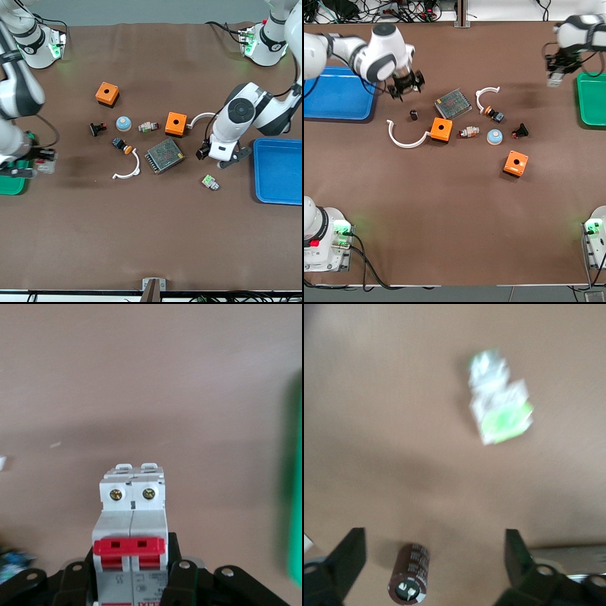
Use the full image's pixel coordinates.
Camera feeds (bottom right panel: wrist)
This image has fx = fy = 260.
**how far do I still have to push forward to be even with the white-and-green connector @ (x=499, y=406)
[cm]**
Around 2.9 cm

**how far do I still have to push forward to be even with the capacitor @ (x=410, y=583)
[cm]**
Around 2.8 cm

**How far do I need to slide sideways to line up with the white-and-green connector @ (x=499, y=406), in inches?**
1.8 in to the right

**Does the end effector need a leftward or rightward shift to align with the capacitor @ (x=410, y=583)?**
Left

